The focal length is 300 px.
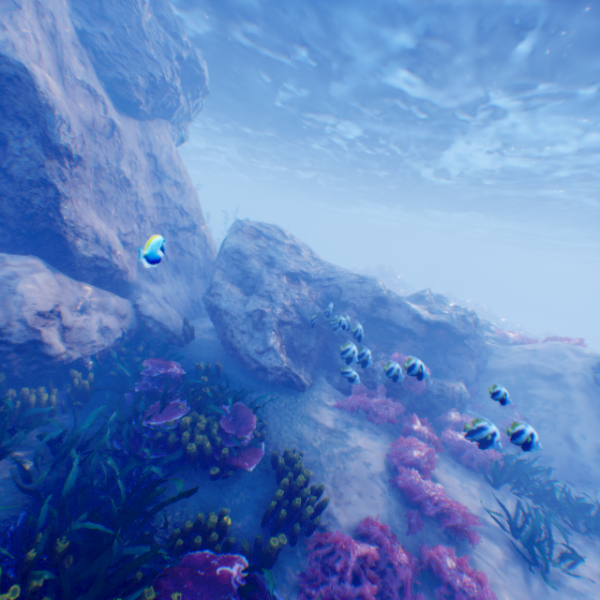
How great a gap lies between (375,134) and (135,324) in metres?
18.2

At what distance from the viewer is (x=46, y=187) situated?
6.51 meters

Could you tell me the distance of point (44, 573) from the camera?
309cm

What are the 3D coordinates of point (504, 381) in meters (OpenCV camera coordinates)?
(8.11, 3.21, 11.88)

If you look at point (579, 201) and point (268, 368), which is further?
point (579, 201)

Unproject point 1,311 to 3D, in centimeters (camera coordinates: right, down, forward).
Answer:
(-559, 22, 562)

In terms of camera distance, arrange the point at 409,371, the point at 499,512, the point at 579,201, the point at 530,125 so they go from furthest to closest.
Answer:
1. the point at 579,201
2. the point at 530,125
3. the point at 499,512
4. the point at 409,371

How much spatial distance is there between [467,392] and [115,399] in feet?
35.8

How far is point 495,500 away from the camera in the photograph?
23.9ft

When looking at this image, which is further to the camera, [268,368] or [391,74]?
[391,74]

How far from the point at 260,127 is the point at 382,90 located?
36.6 ft

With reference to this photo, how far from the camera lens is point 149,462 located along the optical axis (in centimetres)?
489

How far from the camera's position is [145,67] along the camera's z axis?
33.5ft

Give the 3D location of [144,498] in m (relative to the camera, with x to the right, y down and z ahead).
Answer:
(-2.04, 2.61, 3.95)

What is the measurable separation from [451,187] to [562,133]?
41.1 ft

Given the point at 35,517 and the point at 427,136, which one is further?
the point at 427,136

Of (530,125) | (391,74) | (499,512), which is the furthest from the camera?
(530,125)

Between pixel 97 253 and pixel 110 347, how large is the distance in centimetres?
251

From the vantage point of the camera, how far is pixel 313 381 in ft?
30.9

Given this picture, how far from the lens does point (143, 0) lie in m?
10.0

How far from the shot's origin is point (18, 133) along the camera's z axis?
6281mm

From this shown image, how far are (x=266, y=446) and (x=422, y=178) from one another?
26498mm

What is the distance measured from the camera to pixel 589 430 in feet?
32.5
